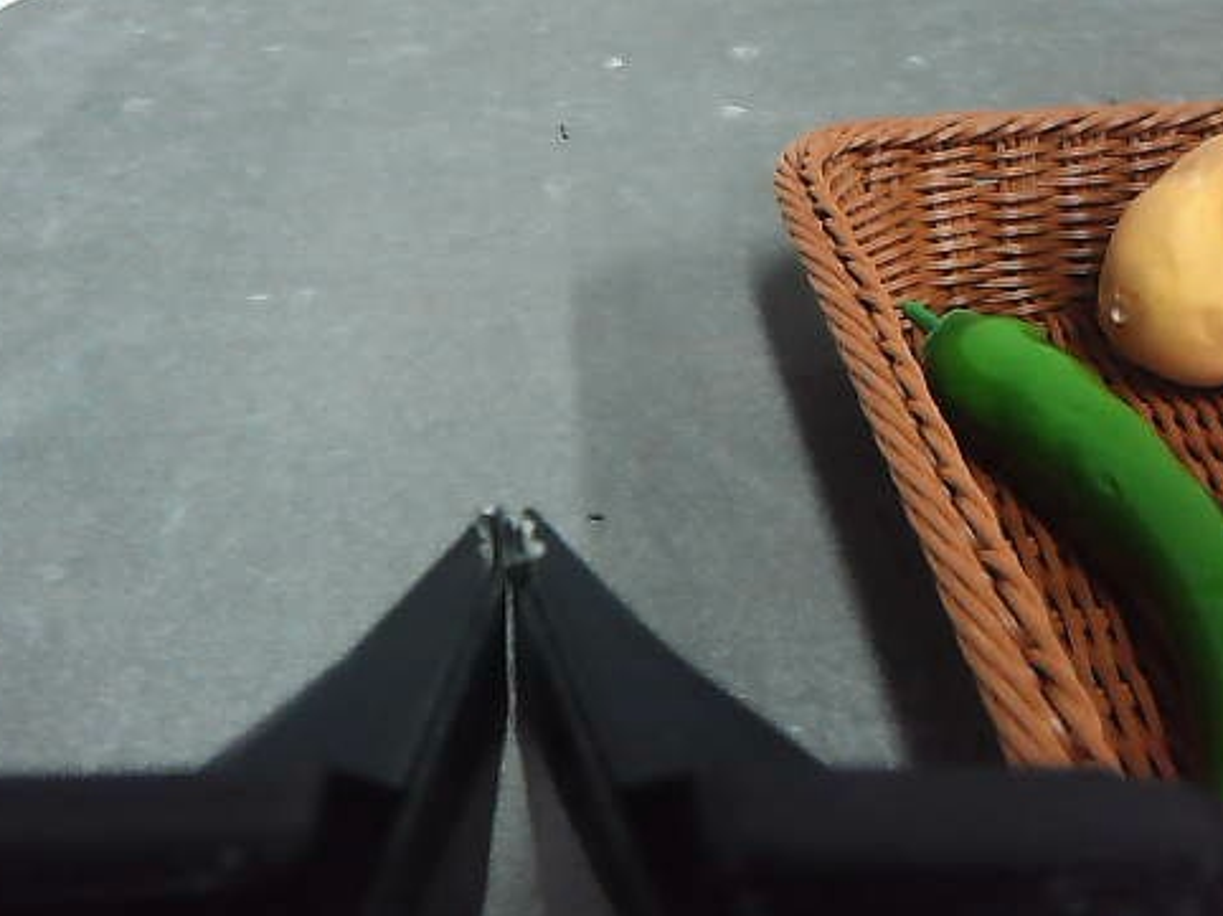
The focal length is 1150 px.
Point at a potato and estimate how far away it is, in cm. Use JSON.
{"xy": [1203, 262], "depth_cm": 28.2}
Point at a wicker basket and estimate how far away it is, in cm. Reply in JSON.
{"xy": [983, 211], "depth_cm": 34.9}
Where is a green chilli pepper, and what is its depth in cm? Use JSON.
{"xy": [1079, 455], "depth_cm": 25.4}
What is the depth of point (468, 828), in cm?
10.0
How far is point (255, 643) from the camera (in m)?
0.28
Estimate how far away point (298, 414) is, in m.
0.35
